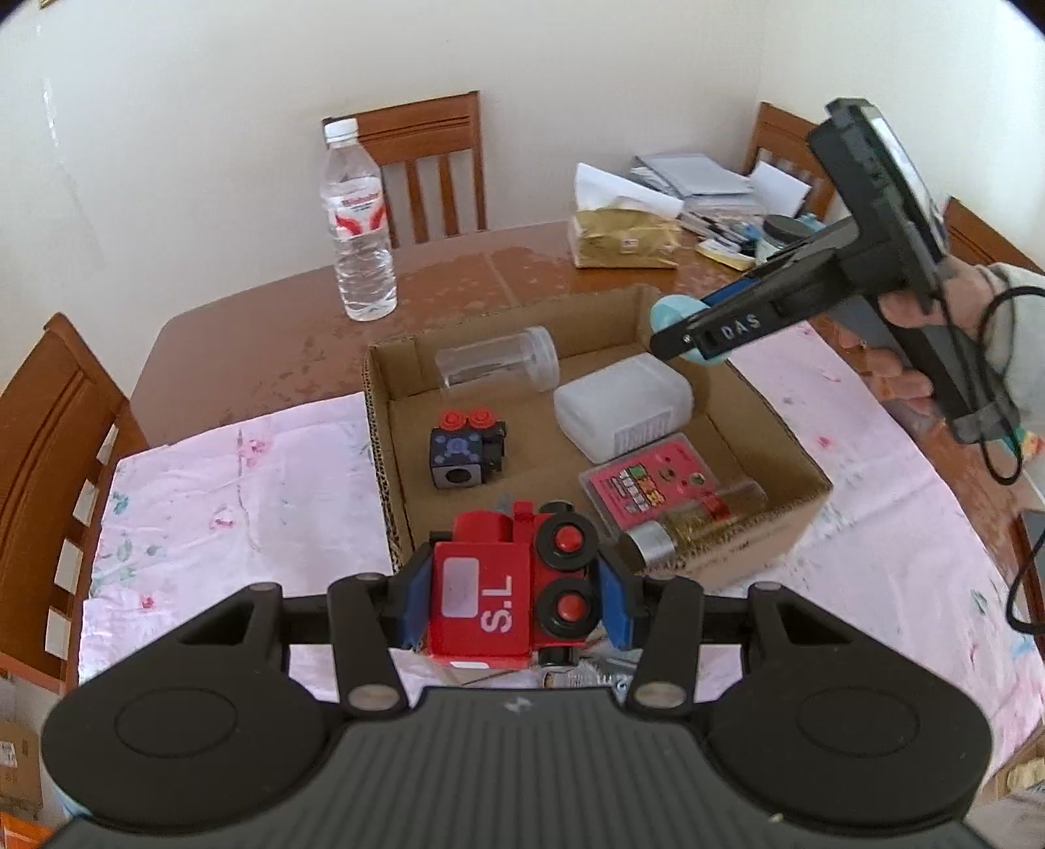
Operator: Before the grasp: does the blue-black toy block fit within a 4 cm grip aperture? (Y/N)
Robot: N
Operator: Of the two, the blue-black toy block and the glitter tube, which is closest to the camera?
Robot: glitter tube
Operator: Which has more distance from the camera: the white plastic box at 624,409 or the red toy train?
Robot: white plastic box
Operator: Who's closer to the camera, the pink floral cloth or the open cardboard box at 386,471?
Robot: open cardboard box
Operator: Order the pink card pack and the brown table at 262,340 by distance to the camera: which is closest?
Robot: pink card pack
